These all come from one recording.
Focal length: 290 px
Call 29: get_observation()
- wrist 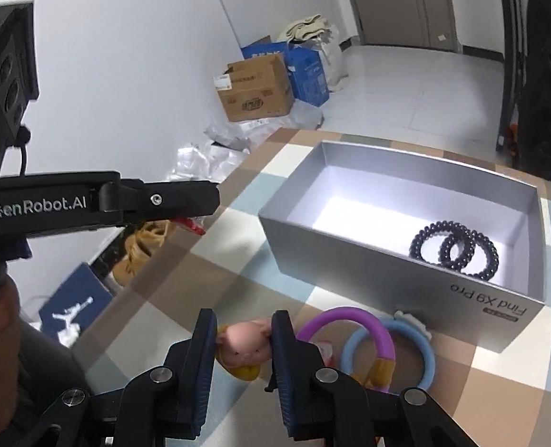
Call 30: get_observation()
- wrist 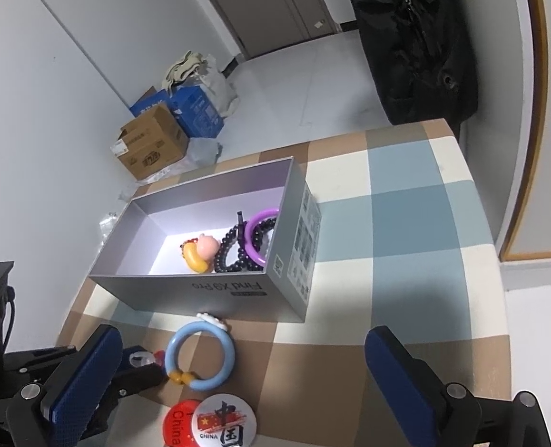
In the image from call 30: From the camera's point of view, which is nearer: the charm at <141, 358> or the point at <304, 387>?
The point at <304, 387> is closer to the camera.
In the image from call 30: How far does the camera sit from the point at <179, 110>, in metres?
Approximately 1.219 m.
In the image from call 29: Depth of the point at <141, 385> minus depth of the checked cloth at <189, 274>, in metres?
About -0.188 m.
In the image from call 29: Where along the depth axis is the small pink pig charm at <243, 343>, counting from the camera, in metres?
Roughly 0.111 m.
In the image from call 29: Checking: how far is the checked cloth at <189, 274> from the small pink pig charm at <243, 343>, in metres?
About 0.156 m apart.
